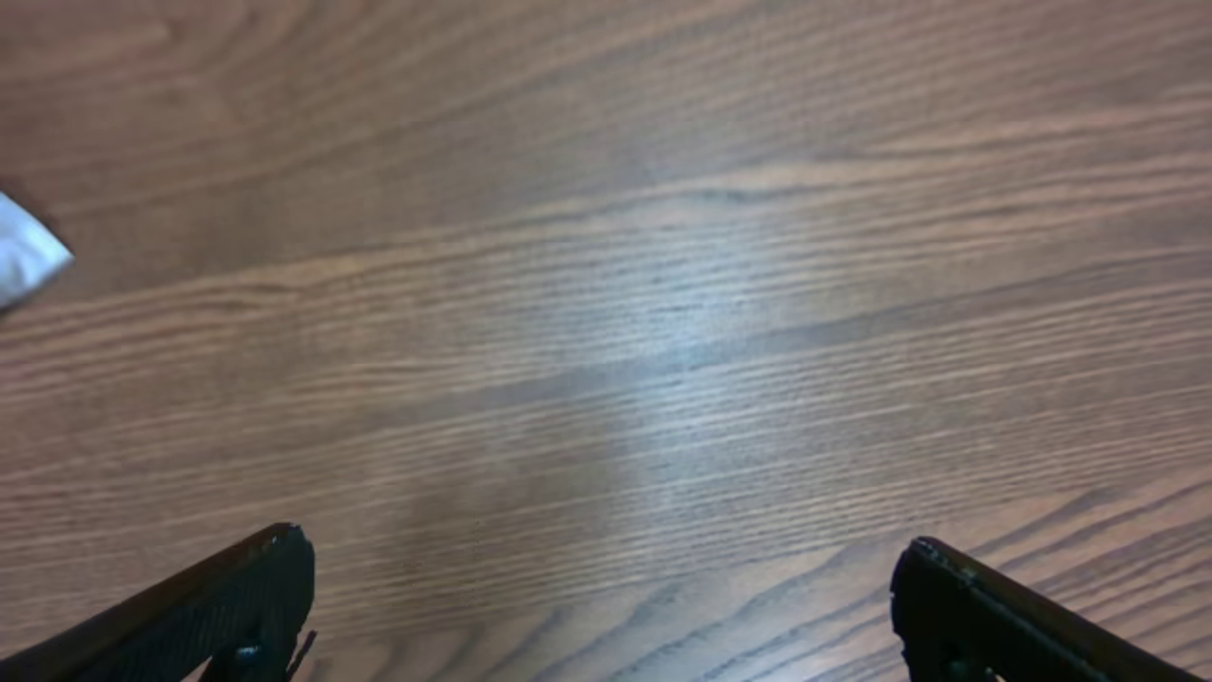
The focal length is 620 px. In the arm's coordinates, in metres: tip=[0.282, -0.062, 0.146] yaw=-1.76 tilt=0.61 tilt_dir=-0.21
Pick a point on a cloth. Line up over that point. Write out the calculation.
Cloth: pixel (35, 256)
Going straight down, the gripper lands at: (599, 485)
Gap right in the image: about -0.232 m
Gap up in the image: about 0.089 m
Image right, in the arm's axes = (cos(yaw), sin(yaw)) = (cos(-1.76), sin(-1.76)) = (-0.188, -0.982)
Image up, in the arm's axes = (-sin(yaw), cos(yaw)) = (0.982, -0.188)
Move = gap right * image right + gap up * image up = -0.232 * (-0.188, -0.982) + 0.089 * (0.982, -0.188) = (0.131, 0.211) m
New position = tip + move = (0.282, -0.062) + (0.131, 0.211) = (0.413, 0.149) m
Length of the move = sqrt(0.131^2 + 0.211^2) = 0.248 m
Already lined up (within 0.02 m)? 0.248 >= 0.02, so no
